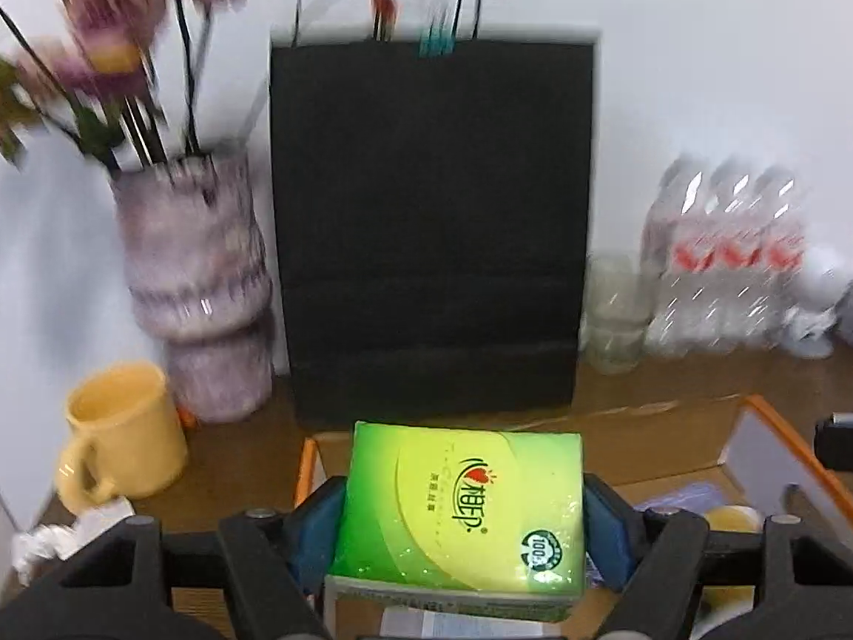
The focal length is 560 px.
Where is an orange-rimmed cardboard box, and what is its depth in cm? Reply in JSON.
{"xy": [736, 444], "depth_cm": 39.4}
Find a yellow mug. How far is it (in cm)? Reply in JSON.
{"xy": [128, 437], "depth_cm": 35.9}
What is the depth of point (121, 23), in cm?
23.5
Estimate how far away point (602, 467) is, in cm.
39.2
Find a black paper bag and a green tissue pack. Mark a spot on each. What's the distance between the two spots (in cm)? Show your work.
Black paper bag: at (432, 183), depth ≈ 40.6 cm
Green tissue pack: at (457, 521), depth ≈ 12.7 cm
Difference across the image ≈ 16.8 cm
Depth difference = 40.6 - 12.7 = 27.9 cm
Total distance = √(difference across the image² + depth difference²) = √(16.8² + 27.9²) = 32.6 cm
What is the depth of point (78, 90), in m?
0.250
